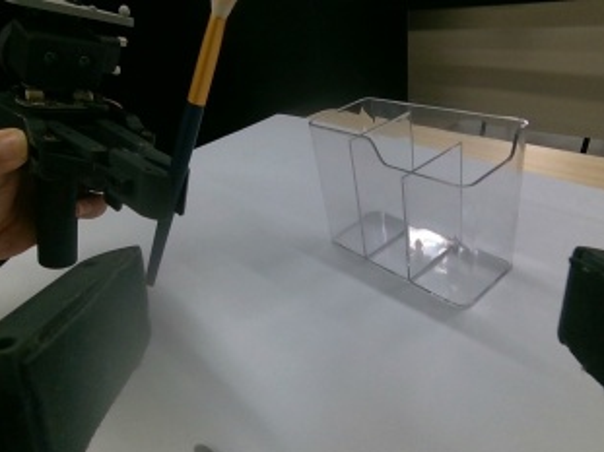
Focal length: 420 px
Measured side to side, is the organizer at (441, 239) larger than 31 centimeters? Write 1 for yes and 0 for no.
0
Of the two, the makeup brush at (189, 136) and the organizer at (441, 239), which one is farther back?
organizer
